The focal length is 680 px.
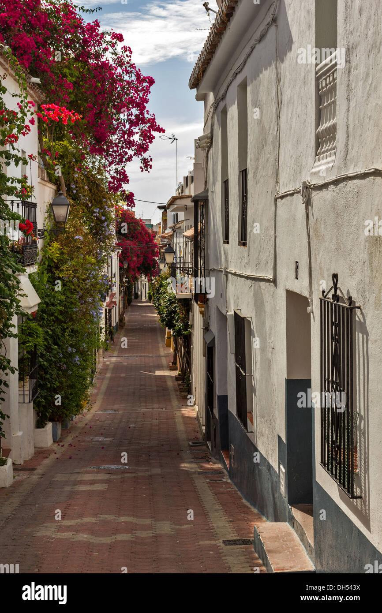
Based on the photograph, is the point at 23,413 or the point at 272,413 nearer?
the point at 272,413

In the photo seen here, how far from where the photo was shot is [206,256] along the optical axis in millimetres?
14875

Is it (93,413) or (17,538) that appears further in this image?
(93,413)

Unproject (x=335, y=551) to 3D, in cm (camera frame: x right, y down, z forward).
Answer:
(106, 179, 496)

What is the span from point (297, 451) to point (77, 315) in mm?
9537

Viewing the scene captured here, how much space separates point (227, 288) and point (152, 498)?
3.75 m

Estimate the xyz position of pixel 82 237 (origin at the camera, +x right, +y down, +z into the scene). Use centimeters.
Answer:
(-252, -160, 1580)

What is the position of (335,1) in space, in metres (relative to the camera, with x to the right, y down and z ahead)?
(1.17, -2.46, 5.49)

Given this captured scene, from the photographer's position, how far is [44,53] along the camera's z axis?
15570 mm

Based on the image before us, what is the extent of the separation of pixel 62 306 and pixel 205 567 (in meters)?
9.51

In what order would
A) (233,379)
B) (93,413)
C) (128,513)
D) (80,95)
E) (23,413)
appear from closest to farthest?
(128,513) < (233,379) < (23,413) < (80,95) < (93,413)

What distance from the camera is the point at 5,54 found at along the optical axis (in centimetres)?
1027

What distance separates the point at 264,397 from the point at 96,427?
10.7m

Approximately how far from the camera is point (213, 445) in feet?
46.6

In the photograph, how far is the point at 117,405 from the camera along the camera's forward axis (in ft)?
72.6

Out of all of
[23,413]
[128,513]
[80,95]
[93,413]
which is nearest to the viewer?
[128,513]

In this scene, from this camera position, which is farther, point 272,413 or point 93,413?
point 93,413

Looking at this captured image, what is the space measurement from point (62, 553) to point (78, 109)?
515 inches

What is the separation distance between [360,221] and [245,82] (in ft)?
19.7

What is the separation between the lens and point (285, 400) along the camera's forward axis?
22.3 feet

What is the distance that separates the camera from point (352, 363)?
4523 mm

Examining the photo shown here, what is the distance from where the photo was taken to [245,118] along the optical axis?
999cm
